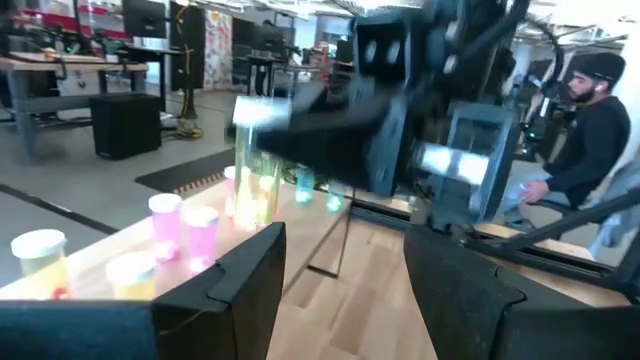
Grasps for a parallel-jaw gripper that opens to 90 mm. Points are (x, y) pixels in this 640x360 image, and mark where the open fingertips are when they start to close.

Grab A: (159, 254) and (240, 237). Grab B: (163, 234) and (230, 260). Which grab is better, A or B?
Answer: A

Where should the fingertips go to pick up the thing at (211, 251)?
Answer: [[173, 245], [229, 242]]

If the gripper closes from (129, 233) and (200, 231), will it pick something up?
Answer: No

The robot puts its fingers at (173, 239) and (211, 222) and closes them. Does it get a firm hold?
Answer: No

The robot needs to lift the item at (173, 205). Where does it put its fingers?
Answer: [[133, 244], [192, 214]]

